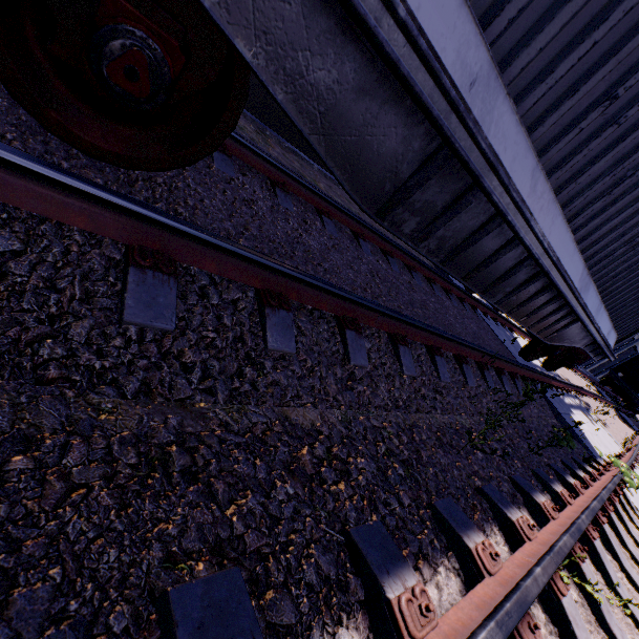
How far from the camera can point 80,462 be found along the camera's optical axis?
105 centimetres

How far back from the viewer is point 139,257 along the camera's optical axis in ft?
5.13

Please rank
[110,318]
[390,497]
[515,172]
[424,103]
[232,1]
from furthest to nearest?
[515,172], [390,497], [424,103], [110,318], [232,1]

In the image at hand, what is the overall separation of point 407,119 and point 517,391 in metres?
5.46

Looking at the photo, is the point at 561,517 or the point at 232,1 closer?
the point at 232,1

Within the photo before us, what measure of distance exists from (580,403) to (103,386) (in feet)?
42.2

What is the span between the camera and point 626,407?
24.5 metres

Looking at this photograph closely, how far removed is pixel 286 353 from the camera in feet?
6.84

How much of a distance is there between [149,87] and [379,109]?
3.33ft

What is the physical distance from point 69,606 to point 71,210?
141cm

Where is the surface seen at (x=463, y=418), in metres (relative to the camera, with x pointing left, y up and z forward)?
(-1.51, -1.04, 3.52)

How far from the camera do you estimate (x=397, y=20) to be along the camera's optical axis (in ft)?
4.13

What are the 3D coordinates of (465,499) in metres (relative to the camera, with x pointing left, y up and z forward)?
(-1.01, -1.25, 2.32)

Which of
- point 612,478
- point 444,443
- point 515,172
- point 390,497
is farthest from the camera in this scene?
point 612,478

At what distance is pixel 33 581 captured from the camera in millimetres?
810

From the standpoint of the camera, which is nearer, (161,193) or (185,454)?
(185,454)

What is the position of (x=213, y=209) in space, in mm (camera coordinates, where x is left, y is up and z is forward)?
(796, 828, 2528)

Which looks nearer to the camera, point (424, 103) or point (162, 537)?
point (162, 537)

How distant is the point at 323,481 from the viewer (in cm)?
165

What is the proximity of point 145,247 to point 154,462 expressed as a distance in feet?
3.28

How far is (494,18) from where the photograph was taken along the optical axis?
1567mm

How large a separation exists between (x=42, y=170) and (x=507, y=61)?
2.25 m

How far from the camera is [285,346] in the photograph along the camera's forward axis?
6.78 ft
